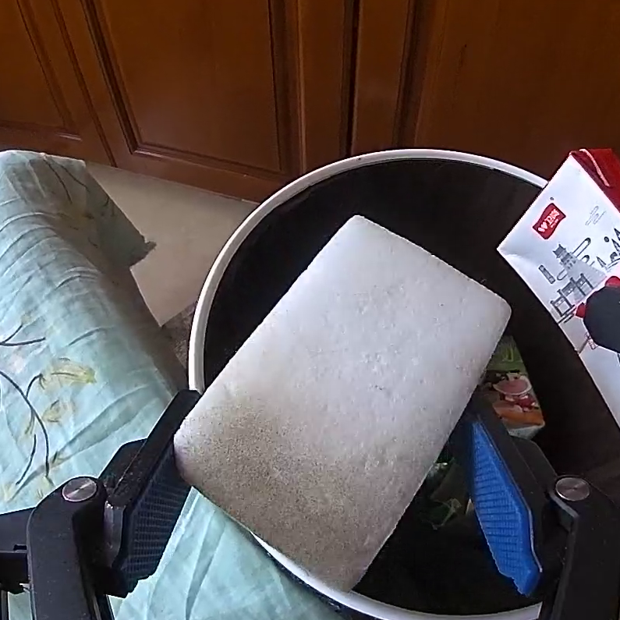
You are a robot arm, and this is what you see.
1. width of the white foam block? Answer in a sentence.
The white foam block measures 4.8 cm across.
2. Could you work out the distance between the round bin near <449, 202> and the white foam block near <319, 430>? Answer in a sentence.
The Euclidean distance from the round bin near <449, 202> to the white foam block near <319, 430> measures 17.0 cm.
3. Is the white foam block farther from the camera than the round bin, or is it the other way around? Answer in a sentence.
Of the white foam block and the round bin, the one sitting further away is the round bin.
